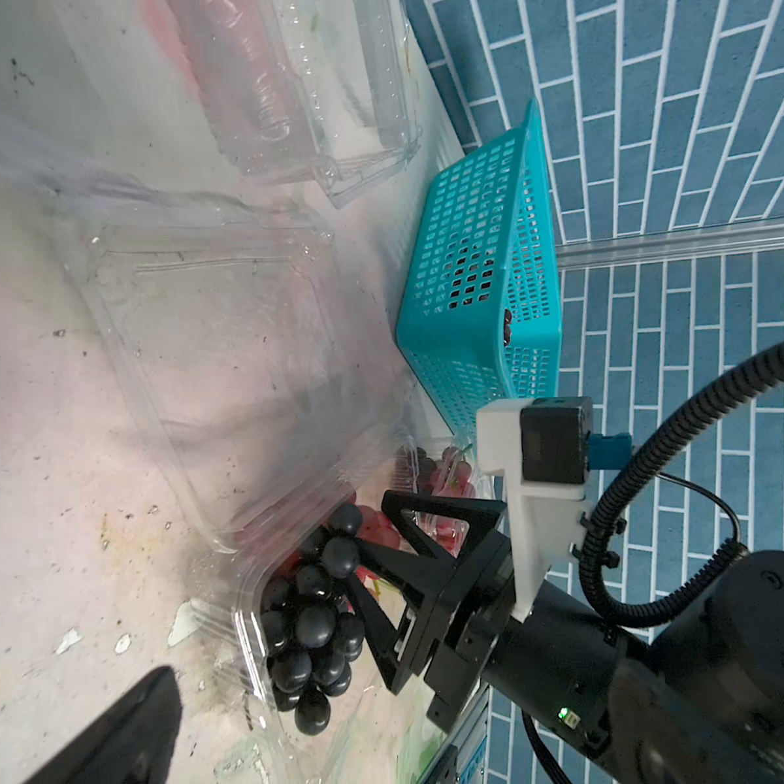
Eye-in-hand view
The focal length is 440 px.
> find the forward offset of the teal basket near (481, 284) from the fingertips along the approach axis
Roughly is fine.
About 0.28 m
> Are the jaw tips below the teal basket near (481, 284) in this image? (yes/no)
Yes
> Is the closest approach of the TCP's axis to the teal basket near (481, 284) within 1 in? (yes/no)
No
